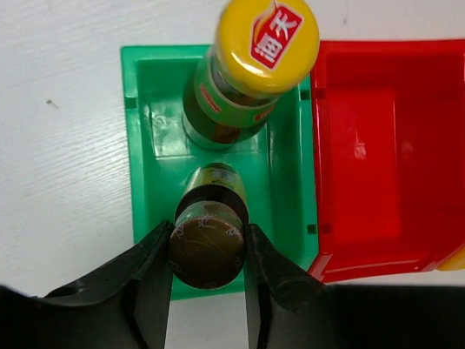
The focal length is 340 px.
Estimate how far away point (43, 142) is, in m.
0.279
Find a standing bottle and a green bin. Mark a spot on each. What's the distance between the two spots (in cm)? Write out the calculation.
Standing bottle: at (249, 65), depth ≈ 10.3 cm
Green bin: at (146, 152), depth ≈ 22.1 cm
Difference in the image plane ≈ 5.9 cm
Depth difference = 22.1 − 10.3 = 11.8 cm
Straight-line distance = √(difference in the image plane² + depth difference²) = √(5.9² + 11.8²) = 13.2 cm
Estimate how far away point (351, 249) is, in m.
0.299
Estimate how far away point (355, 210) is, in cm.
31.0
